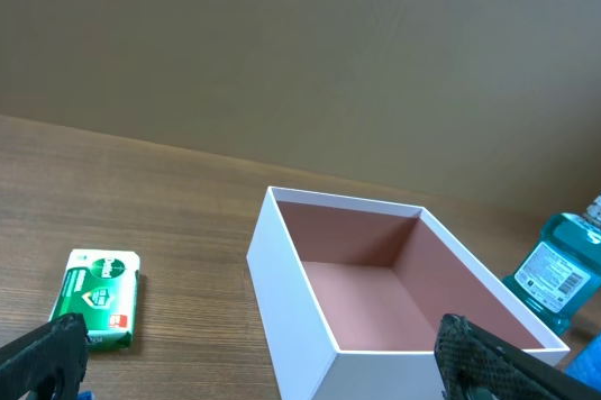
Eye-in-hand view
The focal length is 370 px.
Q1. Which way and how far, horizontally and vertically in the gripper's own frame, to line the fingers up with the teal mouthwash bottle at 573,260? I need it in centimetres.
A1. 32.7 centimetres right; 15.0 centimetres down

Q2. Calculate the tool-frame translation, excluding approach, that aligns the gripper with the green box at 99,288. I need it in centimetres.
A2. 12.6 centimetres left; 11.0 centimetres down

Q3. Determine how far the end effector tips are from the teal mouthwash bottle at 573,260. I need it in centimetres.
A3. 43.6 centimetres

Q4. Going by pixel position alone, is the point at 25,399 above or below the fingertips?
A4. below

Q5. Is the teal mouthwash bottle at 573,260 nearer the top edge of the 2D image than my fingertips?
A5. yes

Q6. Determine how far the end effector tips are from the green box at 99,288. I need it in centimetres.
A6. 22.5 centimetres

